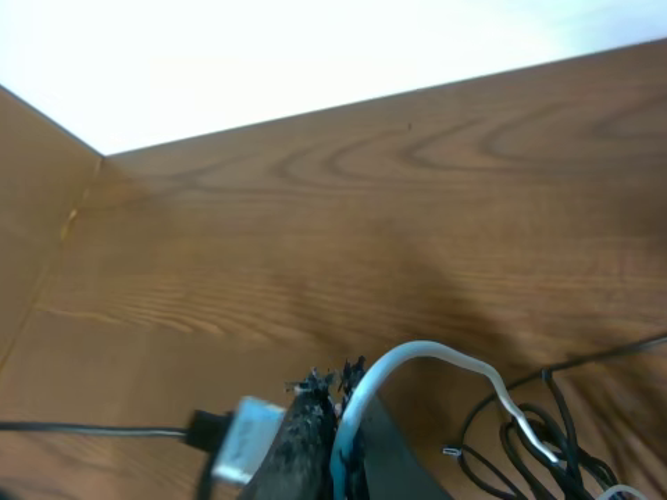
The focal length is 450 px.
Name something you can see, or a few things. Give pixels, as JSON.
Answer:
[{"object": "white cord", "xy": [442, 350]}]

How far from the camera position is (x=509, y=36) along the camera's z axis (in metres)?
0.508

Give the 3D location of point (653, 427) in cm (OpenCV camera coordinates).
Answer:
(23.4, 12.9, 33.2)

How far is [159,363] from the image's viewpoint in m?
0.610

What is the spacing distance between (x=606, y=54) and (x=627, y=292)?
0.902 feet

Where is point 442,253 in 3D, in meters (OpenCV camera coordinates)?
(0.114, 0.004, 0.477)

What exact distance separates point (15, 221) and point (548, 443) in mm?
920

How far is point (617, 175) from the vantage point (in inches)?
16.75

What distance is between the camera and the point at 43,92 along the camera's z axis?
2.664ft

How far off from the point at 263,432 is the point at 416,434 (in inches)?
8.73

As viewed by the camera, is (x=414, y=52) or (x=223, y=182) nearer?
(x=414, y=52)

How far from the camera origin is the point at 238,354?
0.549 meters

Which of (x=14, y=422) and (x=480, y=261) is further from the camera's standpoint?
(x=14, y=422)

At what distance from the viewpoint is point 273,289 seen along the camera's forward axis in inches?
22.40

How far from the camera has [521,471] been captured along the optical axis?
14.10 inches

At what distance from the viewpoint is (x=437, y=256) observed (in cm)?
47.8

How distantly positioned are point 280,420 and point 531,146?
39.7cm
